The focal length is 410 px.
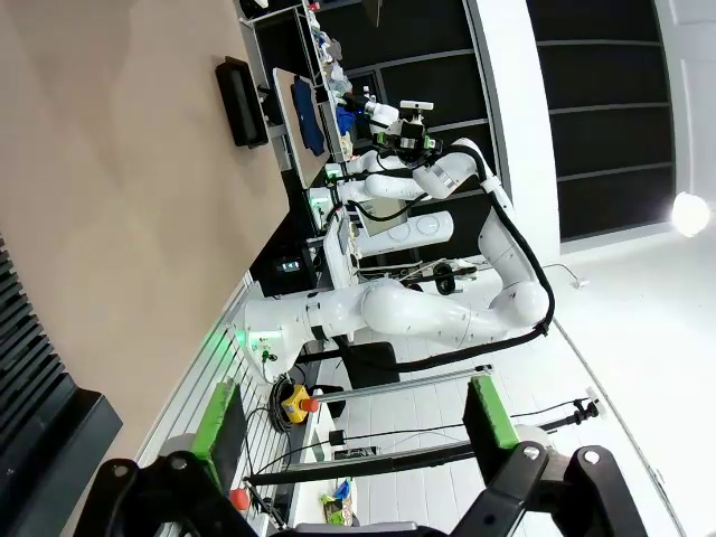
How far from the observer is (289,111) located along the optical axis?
1773 millimetres

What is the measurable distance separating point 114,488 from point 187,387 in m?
0.622

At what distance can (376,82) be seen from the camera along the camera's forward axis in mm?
4311

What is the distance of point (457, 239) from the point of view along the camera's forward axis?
5.156 m

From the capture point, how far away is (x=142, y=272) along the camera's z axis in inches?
14.86

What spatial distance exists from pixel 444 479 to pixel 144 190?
2.613m

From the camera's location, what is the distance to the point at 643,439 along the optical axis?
216.1 cm

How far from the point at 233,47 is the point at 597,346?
3651 millimetres

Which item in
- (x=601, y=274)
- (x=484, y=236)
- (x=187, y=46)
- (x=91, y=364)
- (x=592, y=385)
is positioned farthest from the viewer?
(x=601, y=274)

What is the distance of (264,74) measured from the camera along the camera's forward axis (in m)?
3.989

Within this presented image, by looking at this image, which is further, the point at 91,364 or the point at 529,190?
the point at 529,190

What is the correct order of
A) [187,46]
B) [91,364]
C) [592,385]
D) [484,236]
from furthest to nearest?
[592,385] > [484,236] > [187,46] > [91,364]

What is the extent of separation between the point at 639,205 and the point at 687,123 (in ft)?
4.742

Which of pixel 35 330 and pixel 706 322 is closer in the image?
pixel 35 330

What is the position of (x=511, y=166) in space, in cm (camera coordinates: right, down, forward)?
(182.8, -128.3, 444.1)

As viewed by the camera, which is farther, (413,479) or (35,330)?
(413,479)

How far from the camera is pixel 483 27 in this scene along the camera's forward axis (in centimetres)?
380.4

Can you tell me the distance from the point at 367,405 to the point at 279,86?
109.18 inches

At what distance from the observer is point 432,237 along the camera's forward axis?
443.0 cm

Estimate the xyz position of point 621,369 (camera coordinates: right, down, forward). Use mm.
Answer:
(2216, 796, 2831)

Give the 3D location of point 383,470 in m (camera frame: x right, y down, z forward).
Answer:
(0.046, 0.343, 0.654)

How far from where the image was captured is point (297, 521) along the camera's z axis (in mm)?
823

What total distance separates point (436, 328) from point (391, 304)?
11.9 cm
